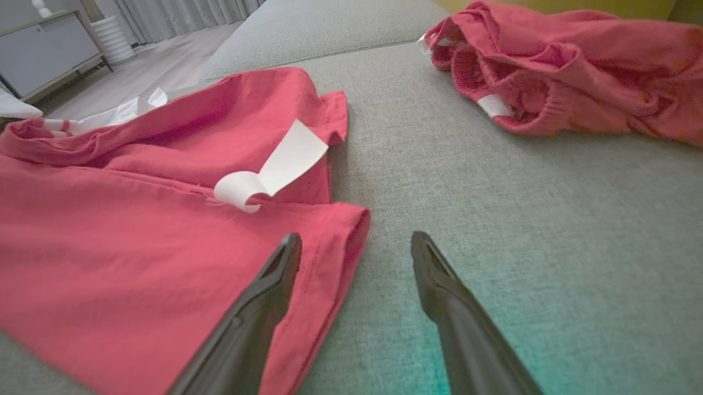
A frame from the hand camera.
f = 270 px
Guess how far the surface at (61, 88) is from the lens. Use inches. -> Approximately 81.1 in.
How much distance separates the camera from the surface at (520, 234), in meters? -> Approximately 0.118 m.
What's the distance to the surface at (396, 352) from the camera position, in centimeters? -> Approximately 9.7 cm.
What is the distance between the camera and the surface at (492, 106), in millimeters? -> Approximately 163 mm.
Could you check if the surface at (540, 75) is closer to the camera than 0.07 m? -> No.
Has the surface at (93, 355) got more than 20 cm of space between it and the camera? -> No.
